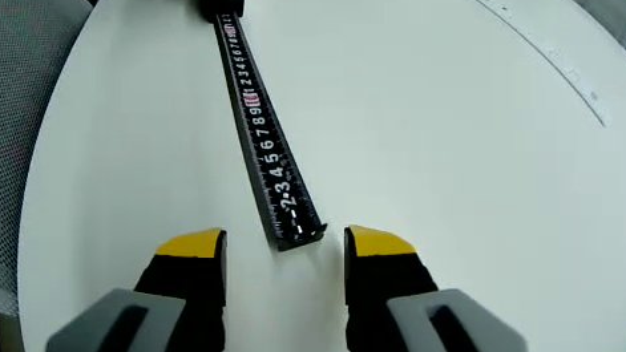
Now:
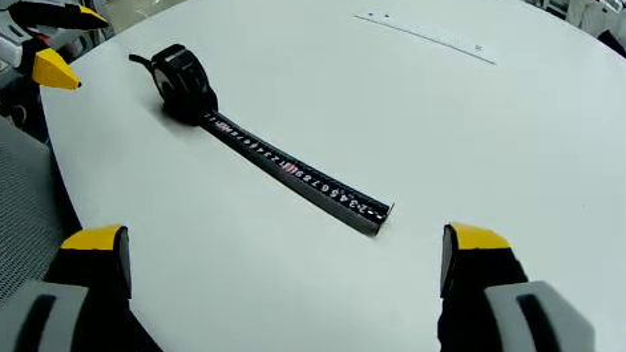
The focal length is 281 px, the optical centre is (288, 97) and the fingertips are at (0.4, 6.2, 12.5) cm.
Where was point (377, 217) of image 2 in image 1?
[297, 229]
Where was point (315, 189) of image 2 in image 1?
[253, 140]
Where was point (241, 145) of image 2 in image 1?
[228, 53]
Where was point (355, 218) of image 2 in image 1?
[267, 207]
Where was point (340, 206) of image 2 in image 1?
[262, 182]
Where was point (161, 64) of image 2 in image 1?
out of view
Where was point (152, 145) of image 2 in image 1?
[162, 27]
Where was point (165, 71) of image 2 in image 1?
out of view
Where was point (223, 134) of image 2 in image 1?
[222, 37]
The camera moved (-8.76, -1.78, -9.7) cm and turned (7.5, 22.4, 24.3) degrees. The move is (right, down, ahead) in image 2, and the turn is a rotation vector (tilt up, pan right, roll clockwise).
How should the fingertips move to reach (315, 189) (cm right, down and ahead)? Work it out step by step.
Same point in image 1: (253, 140)
Lens distortion: small
With the camera's turn undone = (253, 140) rotated by (-7.5, -22.4, -24.3) degrees = (164, 224)
Shift in x = 164 - 315 = -151 px
Pixels from centre = 164 - 288 = -124 px
Depth = (focal length * move right - pixels from centre * move ahead) / shift = (281 * (-8.76) - (-124) * (-9.7)) / (-151) = (-2461.56 - 1202.8) / (-151) = -3664.36 / (-151) = 24.3 cm
Right of the camera: about 2.4 cm
Down from the camera: about 8.3 cm
Offset = (right, down, depth) - fingertips = (2.4, 8.3, 24.3) - (0.4, 6.2, 12.5) = (2.0, 2.1, 11.8) cm
If I closed now, would that point be between the fingertips? no
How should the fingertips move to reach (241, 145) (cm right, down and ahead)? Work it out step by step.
Same point in image 1: (228, 53)
Lens distortion: small
With the camera's turn undone = (228, 53) rotated by (-7.5, -22.4, -24.3) degrees = (92, 145)
Shift in x = 92 - 241 = -149 px
Pixels from centre = 92 - 288 = -196 px
Depth = (focal length * move right - pixels from centre * move ahead) / shift = (281 * (-8.76) - (-196) * (-9.7)) / (-149) = (-2461.56 - 1901.2) / (-149) = -4362.76 / (-149) = 29.3 cm
Right of the camera = (x - centre x) * depth / focal length = (241 - 288) * 29.3 / 281 = -4.9 cm
Down from the camera = (y - centre y) * depth / focal length = (145 - 97) * 29.3 / 281 = 5.0 cm
Offset = (right, down, depth) - fingertips = (-4.9, 5.0, 29.3) - (0.4, 6.2, 12.5) = (-5.3, -1.2, 16.8) cm
If I closed now, would that point be between the fingertips? no
